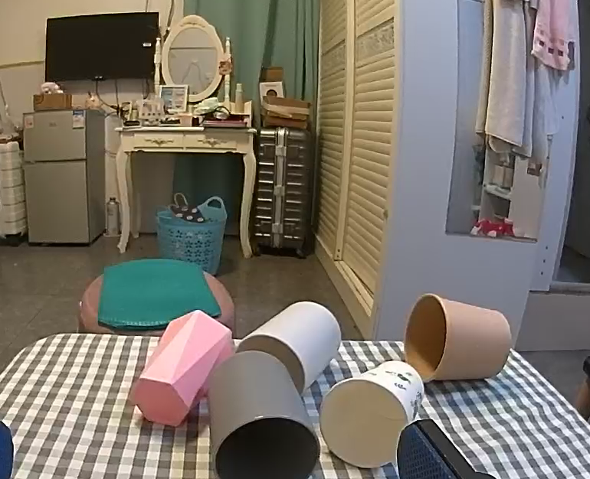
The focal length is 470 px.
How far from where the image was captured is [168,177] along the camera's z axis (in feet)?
8.99

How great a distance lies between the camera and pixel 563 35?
4.275 feet

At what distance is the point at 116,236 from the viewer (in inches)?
109.77

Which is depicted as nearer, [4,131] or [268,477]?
[268,477]

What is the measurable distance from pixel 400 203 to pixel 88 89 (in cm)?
217.4

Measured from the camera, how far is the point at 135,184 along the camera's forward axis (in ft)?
8.89

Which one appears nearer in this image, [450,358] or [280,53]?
[450,358]

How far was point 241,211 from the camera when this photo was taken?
256.0 cm

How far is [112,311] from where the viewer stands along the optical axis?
0.65m

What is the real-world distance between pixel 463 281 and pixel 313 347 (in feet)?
4.24

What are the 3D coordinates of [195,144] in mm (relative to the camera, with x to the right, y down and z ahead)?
(-513, -513, 2438)

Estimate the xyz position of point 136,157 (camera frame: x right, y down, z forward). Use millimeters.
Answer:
(-917, -501, 2651)

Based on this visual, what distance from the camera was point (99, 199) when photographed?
2.71 m

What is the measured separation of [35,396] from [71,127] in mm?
2404

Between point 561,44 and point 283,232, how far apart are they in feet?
5.70

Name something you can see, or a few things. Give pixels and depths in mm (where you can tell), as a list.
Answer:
- grey cup [263,431]
- tan cup [459,339]: 416 mm
- plain white cup [298,343]: 386 mm
- pink faceted cup [183,377]: 348 mm

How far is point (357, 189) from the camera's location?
6.615 feet

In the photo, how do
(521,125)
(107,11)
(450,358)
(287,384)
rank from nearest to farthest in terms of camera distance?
(287,384) < (450,358) < (521,125) < (107,11)
